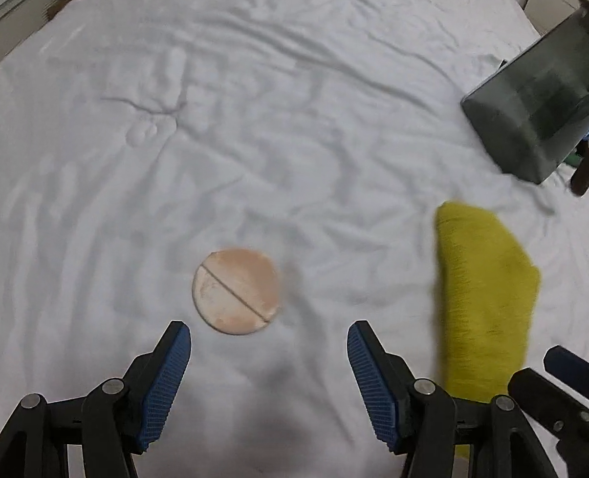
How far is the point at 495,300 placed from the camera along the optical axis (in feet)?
0.558

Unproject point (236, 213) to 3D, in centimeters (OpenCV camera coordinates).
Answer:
(-3.8, -1.7, 19.6)

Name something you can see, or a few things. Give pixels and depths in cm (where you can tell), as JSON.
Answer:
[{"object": "round peach powder puff", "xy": [236, 290], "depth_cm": 17.4}, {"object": "dark grey translucent bin", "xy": [543, 112]}, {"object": "white bed sheet", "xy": [215, 116], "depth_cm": 23.4}]

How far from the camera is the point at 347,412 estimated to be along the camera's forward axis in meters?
0.152

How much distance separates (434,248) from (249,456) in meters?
0.182

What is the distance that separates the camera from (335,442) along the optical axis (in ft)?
0.473

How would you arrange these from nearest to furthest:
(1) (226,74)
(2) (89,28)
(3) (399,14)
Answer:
(1) (226,74), (2) (89,28), (3) (399,14)

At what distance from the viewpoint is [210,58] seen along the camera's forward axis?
274 mm

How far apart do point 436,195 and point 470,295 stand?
0.087 metres

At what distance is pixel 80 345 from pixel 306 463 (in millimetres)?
154

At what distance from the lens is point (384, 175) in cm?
22.5

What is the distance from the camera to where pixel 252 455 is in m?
0.136

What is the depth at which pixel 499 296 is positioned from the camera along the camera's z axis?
0.171m

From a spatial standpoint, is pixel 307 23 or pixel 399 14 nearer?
pixel 307 23

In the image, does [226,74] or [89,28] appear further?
[89,28]

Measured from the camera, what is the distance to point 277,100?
249 millimetres

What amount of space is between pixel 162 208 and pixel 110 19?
1.426 feet

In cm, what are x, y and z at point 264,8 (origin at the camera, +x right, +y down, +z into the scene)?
(-3.5, -34.6, 35.3)
